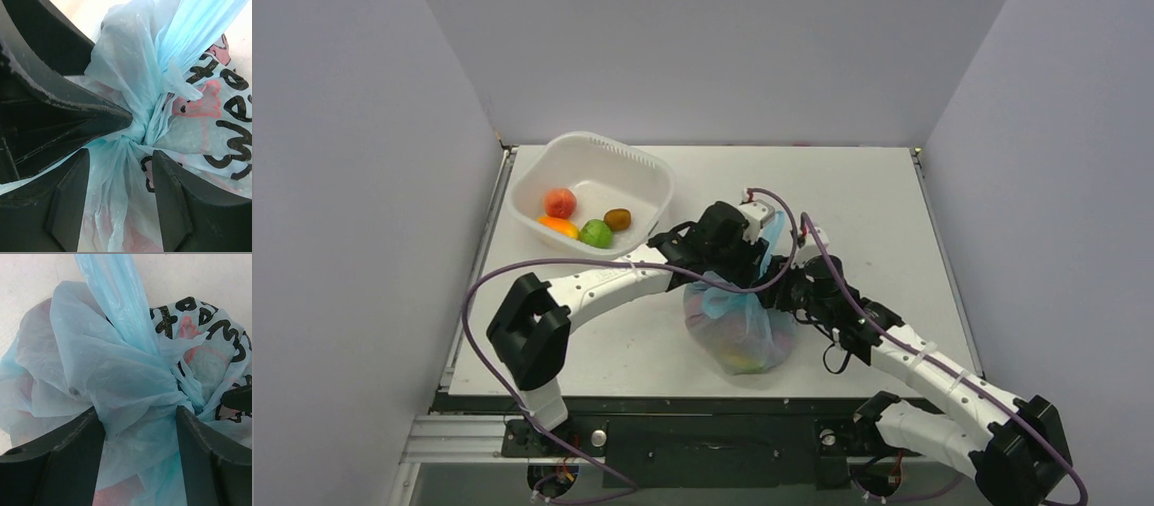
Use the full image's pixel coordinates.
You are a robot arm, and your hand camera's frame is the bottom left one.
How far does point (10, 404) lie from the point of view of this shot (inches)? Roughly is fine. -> 8 in
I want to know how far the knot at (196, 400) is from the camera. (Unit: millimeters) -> 154 mm
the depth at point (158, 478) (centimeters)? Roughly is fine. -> 15 cm
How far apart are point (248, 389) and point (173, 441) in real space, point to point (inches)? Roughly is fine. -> 2 in
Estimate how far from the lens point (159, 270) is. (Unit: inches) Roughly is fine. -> 11 in
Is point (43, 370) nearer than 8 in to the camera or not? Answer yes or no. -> yes
